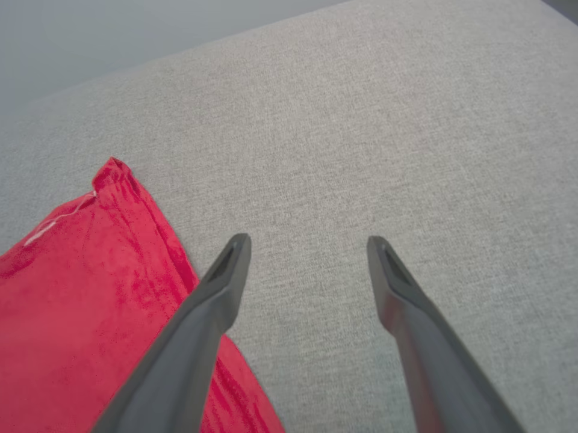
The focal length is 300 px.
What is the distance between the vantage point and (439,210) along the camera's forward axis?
0.558 ft

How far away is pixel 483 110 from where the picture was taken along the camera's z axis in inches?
7.94

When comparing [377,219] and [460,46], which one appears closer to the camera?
[377,219]

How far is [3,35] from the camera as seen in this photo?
1.633ft

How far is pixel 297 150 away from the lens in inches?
8.33

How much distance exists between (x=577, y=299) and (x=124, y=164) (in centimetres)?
29.0

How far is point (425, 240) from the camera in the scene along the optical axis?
0.534 ft

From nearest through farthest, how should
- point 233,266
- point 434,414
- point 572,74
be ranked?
1. point 434,414
2. point 233,266
3. point 572,74

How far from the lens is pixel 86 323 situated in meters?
0.179

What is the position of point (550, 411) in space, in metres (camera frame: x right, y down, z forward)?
(0.109, 0.082, 0.116)

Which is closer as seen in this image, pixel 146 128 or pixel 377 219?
pixel 377 219

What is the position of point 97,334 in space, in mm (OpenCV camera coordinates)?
(-112, 69, 174)

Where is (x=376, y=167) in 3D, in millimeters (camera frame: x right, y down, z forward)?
(57, -32, 192)

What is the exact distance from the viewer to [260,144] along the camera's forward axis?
0.222m

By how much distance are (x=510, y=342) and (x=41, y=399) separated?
24.6 cm

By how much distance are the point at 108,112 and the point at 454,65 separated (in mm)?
318

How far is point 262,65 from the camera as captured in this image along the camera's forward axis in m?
0.282

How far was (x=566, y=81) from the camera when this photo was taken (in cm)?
20.1

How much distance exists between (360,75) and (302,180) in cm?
11.6

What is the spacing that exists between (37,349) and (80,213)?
91mm

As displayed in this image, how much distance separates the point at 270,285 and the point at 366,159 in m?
0.103

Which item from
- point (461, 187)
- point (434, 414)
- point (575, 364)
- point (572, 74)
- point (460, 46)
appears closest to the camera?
point (434, 414)

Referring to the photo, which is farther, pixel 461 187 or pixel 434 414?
pixel 461 187
